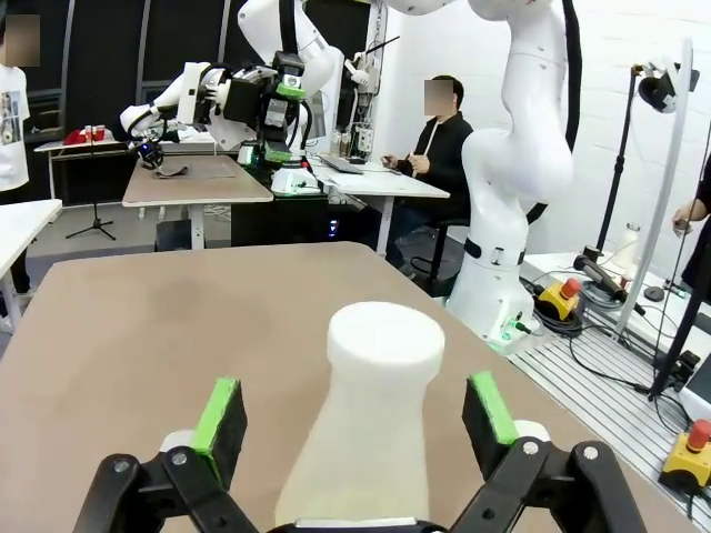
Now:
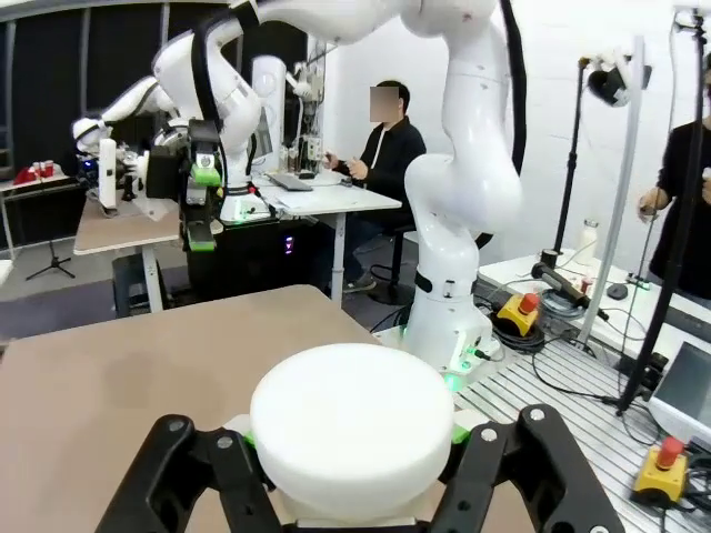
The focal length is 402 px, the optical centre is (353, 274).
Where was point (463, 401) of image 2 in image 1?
[501, 368]
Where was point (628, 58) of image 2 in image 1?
[677, 66]
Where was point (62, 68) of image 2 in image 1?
[120, 37]
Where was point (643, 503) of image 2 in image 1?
[671, 487]
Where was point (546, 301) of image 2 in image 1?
[586, 291]
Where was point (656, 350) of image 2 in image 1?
[687, 348]
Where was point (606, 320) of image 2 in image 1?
[642, 315]
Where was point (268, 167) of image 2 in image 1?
[320, 149]
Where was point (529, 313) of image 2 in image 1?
[569, 298]
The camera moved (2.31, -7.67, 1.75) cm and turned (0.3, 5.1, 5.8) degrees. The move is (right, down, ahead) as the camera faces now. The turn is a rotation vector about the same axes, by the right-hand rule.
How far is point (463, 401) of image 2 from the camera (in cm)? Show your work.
In image 1: (501, 368)
Lens distortion: too large to triangulate
Estimated depth ≈ 66.8 cm
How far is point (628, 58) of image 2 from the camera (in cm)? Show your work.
In image 1: (677, 66)
Lens distortion: too large to triangulate
Estimated depth ≈ 80.9 cm
